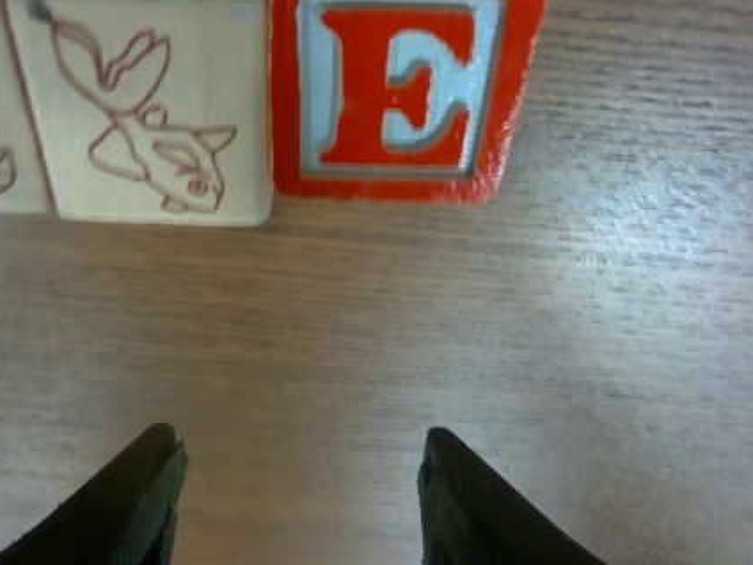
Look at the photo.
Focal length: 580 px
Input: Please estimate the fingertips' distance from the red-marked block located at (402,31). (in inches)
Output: It measures 2.6 in.
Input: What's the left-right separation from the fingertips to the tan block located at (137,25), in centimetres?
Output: My estimate is 1.8 cm to the left.
